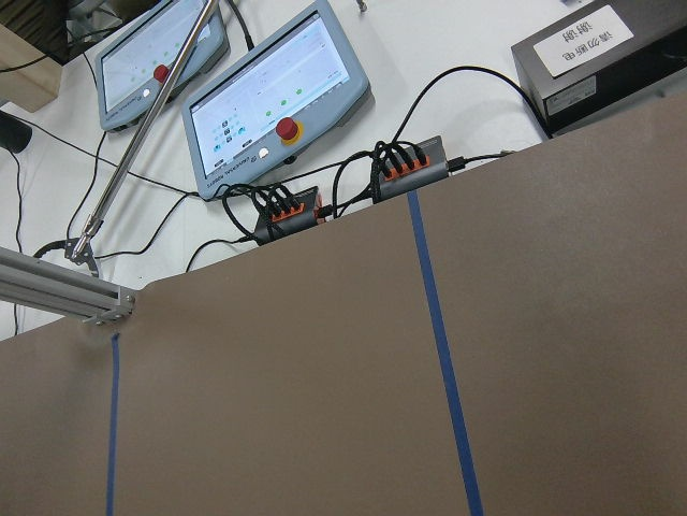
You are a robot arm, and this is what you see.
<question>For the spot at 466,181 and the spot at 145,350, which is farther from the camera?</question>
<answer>The spot at 145,350.</answer>
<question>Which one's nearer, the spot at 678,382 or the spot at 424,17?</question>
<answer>The spot at 678,382.</answer>
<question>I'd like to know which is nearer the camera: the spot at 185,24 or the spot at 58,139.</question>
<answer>The spot at 185,24.</answer>
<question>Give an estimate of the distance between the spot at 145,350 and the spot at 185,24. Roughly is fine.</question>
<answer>623 millimetres.</answer>
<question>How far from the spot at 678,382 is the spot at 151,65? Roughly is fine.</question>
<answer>930 millimetres.</answer>
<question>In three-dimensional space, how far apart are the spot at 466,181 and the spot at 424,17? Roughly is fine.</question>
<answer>343 millimetres.</answer>
